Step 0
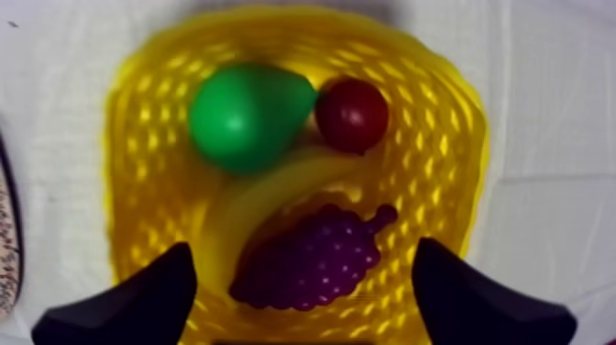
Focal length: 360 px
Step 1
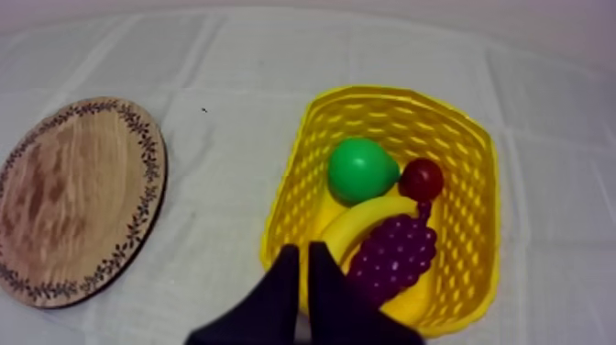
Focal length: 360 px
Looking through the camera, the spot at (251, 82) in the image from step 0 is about 18.5cm away.
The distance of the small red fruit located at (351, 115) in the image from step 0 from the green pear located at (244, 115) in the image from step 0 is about 6.5cm.
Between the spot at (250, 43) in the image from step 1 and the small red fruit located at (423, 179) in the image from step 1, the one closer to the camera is the small red fruit located at (423, 179) in the image from step 1.
